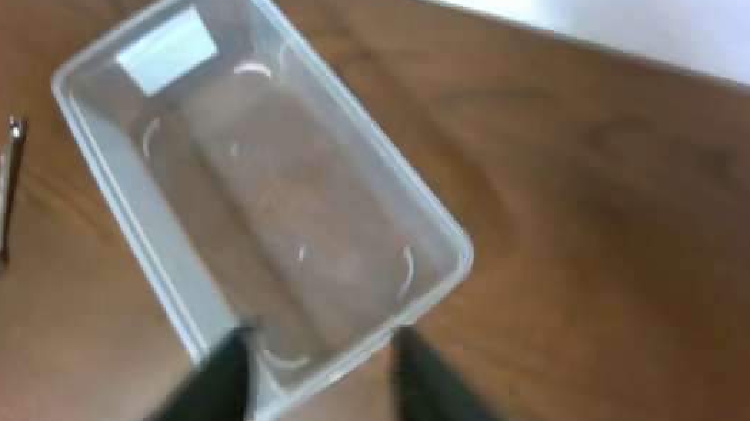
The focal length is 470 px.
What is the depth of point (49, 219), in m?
0.44
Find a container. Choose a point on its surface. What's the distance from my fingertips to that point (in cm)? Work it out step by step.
Where the fingertips would meet: pixel (320, 363), depth ≈ 9.5 cm
Container: pixel (295, 237), depth ≈ 40.5 cm
Forward = object depth − fingertip depth = 40.5 − 9.5 = 31.0 cm
Right of the fingertips ≈ -2.3 cm
Down from the fingertips ≈ 0.4 cm
Straight-line distance = √(forward² + right² + down²) = √(31.0² + (-2.3)² + 0.4²) = 31.1 cm
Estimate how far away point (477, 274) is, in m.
0.38
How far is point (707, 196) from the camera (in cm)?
37.4
